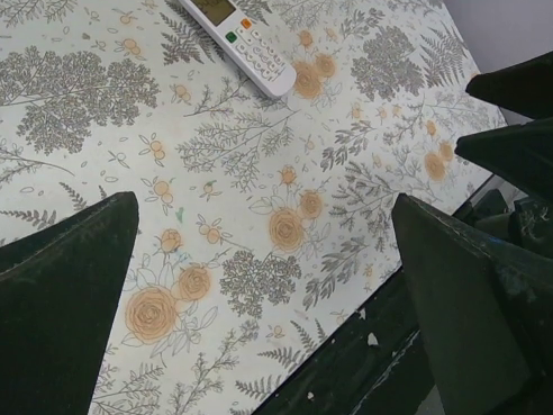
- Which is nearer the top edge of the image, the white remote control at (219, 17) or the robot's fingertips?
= the white remote control at (219, 17)
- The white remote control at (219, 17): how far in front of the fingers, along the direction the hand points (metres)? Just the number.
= 0.292
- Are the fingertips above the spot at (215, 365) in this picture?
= yes
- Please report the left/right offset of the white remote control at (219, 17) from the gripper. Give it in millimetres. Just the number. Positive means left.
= 49
